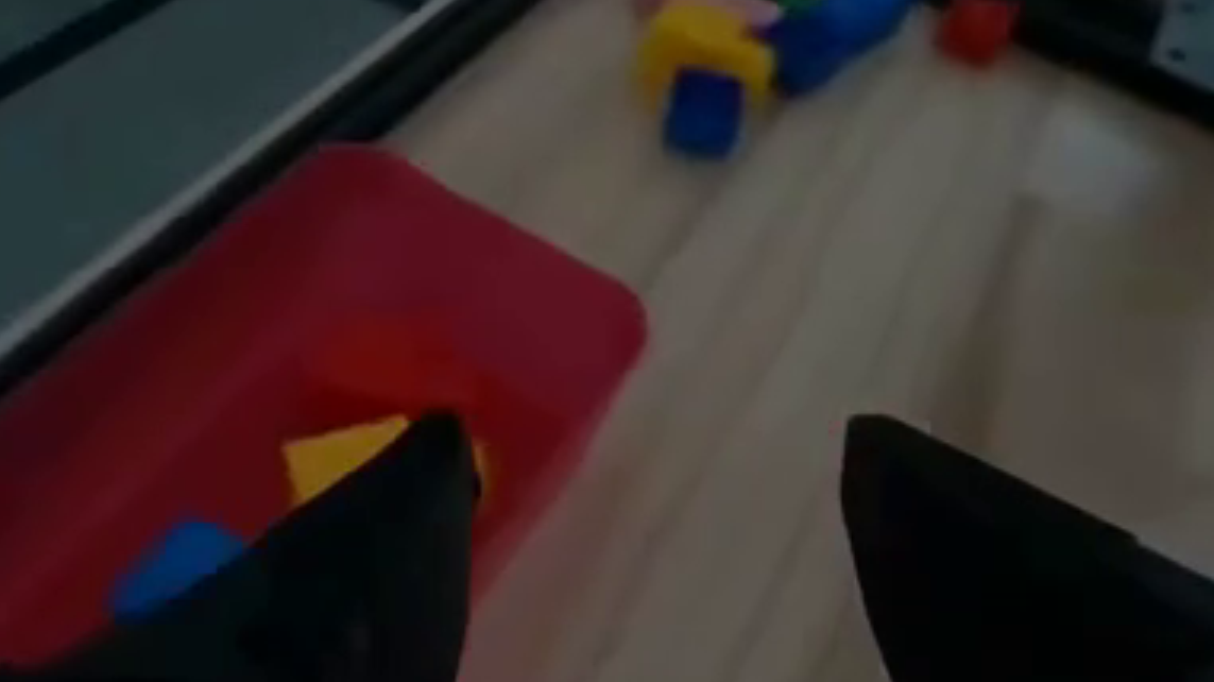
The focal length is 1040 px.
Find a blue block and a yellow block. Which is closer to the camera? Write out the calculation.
Blue block: at (195, 533), depth ≈ 28.4 cm
Yellow block: at (696, 36), depth ≈ 47.2 cm
Compare the depths: 28.4 < 47.2
Closer to the camera: blue block
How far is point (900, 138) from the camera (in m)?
0.50
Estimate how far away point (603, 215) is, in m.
0.44
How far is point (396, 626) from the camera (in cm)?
7.4
